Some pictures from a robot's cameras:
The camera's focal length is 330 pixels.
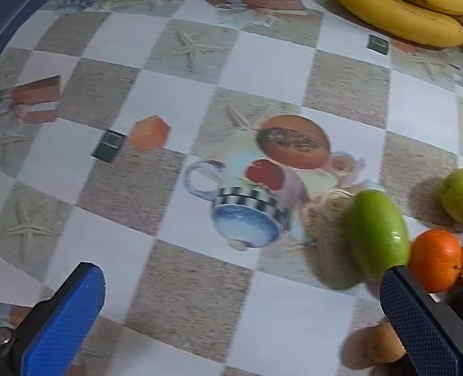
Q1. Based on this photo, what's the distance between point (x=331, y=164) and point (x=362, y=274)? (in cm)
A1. 7.8

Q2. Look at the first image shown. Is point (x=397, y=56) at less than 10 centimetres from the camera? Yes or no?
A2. no

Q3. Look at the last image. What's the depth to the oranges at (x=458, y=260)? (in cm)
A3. 16.2

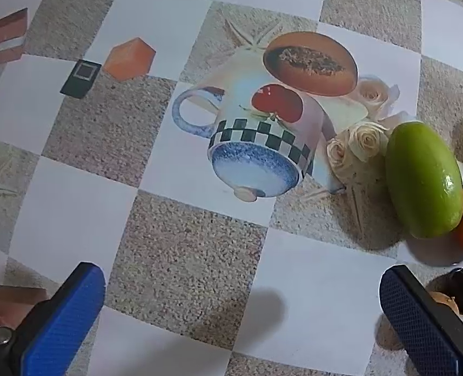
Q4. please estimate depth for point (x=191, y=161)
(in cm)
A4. 16.3

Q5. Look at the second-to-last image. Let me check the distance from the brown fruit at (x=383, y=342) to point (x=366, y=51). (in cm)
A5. 22.9

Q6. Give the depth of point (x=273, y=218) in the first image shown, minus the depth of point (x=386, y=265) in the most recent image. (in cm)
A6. 6.4

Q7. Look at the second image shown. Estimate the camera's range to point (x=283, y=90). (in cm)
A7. 16.9

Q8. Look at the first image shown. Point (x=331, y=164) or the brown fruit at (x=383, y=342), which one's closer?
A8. brown fruit at (x=383, y=342)

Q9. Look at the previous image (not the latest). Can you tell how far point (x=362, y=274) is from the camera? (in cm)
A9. 19.4

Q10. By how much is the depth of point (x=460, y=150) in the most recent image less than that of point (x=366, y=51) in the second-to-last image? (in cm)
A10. 9.7

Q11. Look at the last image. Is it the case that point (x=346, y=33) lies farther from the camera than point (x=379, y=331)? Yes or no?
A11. yes

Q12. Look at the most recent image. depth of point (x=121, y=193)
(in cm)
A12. 16.1

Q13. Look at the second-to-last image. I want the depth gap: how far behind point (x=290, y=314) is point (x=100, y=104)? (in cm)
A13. 6.0

